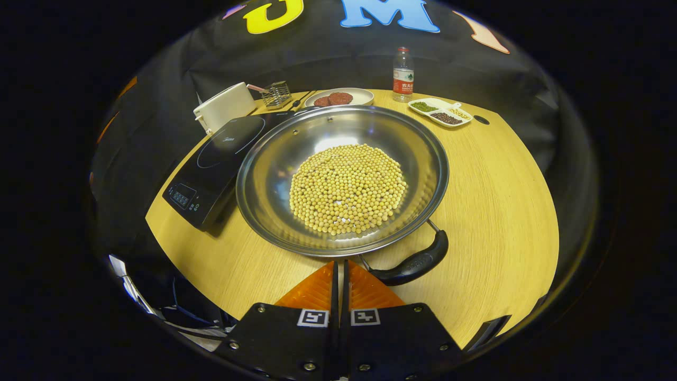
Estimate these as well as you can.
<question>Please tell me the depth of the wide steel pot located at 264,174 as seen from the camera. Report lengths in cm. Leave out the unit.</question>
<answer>23.1</answer>
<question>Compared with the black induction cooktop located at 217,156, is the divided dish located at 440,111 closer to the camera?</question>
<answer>no</answer>
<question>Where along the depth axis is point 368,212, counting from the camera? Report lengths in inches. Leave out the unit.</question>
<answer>8.1</answer>
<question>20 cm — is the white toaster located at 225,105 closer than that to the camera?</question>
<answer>no</answer>
